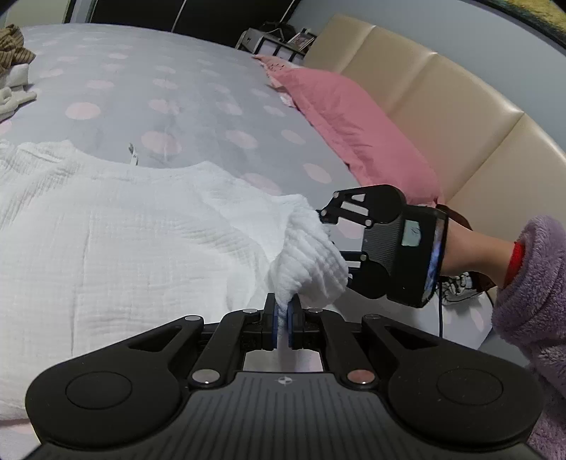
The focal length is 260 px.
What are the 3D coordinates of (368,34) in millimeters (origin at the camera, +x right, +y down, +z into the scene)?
(439, -1064, 1044)

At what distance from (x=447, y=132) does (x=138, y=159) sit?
0.973m

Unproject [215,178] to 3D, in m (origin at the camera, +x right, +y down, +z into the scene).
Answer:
(-0.102, -0.086, 0.375)

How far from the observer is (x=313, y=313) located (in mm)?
107

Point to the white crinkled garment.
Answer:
[105, 247]

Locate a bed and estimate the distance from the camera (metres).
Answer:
(184, 88), 0.552 metres

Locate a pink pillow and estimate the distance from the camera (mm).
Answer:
[347, 117], 742 mm

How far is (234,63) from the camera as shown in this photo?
0.954m

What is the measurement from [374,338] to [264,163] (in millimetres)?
430

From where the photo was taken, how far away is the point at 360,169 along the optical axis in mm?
661

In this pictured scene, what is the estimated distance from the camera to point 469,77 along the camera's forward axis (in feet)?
2.212

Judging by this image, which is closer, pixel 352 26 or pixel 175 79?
pixel 175 79

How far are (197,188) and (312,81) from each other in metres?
0.709

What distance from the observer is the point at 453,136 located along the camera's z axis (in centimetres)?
77.5

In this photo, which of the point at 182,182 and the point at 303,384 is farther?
the point at 182,182

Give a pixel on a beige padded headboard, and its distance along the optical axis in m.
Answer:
(442, 117), 0.804 m

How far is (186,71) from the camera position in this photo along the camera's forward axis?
650mm

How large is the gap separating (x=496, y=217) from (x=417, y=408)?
910 millimetres

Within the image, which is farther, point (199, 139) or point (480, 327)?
point (480, 327)

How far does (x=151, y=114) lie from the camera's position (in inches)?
16.25

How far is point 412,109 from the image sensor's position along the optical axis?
35.60 inches
